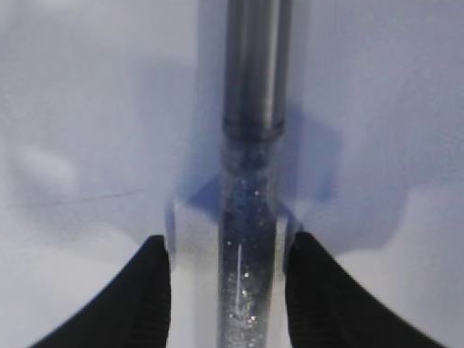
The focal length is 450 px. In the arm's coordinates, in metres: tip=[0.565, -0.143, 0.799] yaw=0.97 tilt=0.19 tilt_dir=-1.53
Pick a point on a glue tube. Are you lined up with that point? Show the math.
Glue tube: pixel (252, 225)
Going straight down, the gripper lands at: (226, 247)
Offset right in the picture ≈ 0.008 m
Offset up in the picture ≈ 0.013 m
Picture right, in the arm's axes = (cos(yaw), sin(yaw)) = (cos(0.97), sin(0.97)) = (0.565, 0.825)
Picture up, in the arm's axes = (-sin(yaw), cos(yaw)) = (-0.825, 0.565)
Move = offset right × picture right + offset up × picture up = 0.008 × (0.565, 0.825) + 0.013 × (-0.825, 0.565) = (-0.006, 0.014) m
New position = tip + move = (0.565, -0.143) + (-0.006, 0.014) = (0.559, -0.129) m
Length of the move = √((-0.006)² + 0.014²) = 0.015 m
Lined up (within 0.02 m)? 0.015 < 0.02, so yes
